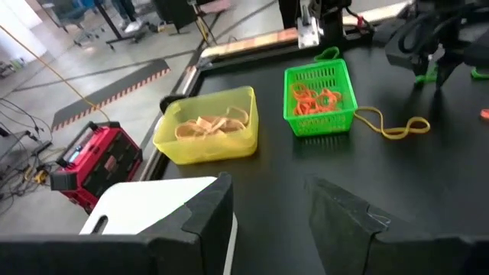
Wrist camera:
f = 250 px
Width across the green basket at (325,75), please. I need it in cm. Roughly is fine. Number only.
Answer:
11
